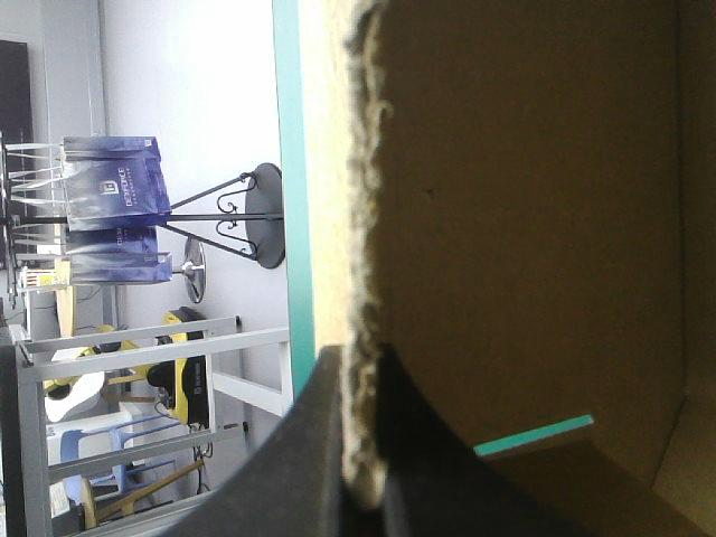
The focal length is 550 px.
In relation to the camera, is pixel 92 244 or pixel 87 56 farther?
pixel 87 56

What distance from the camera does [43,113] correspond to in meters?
3.995

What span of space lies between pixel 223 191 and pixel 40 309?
161.7 centimetres

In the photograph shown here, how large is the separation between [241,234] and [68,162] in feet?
2.972

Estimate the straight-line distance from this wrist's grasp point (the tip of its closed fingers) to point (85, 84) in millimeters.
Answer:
4618

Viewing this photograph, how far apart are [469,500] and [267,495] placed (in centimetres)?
2.4

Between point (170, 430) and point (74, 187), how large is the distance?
2.104 metres

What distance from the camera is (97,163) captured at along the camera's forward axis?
7.320 feet

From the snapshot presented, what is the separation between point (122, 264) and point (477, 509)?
246.8 cm

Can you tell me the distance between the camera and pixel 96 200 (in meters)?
2.235

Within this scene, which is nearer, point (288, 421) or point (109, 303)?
point (288, 421)

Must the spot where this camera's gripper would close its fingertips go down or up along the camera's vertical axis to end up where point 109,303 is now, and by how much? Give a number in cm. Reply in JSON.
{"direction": "down", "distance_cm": 46.1}

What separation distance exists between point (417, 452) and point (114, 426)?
4158 millimetres

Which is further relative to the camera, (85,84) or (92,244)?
(85,84)

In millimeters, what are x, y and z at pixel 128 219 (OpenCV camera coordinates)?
(-937, -88, 2306)

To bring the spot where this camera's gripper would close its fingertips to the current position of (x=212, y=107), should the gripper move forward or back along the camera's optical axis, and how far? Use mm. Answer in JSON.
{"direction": "forward", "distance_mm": 2840}

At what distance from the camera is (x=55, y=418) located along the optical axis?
11.928 feet

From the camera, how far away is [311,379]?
0.328 feet

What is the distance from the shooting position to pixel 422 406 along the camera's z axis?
0.090 metres

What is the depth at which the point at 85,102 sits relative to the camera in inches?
162.53

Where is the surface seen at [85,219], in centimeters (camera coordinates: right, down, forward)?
(-106.9, -8.5, 221.9)

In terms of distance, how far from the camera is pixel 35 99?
13.005 ft

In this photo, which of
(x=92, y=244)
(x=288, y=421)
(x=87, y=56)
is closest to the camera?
(x=288, y=421)

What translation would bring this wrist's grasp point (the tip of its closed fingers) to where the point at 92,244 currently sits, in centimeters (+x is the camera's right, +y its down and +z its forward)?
(-106.4, -1.8, 214.0)

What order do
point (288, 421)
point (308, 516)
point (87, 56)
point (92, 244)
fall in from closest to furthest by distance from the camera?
point (308, 516), point (288, 421), point (92, 244), point (87, 56)

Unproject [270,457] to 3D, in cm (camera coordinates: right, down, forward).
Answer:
(-1.2, 3.0, 7.6)

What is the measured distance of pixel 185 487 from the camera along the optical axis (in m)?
3.693
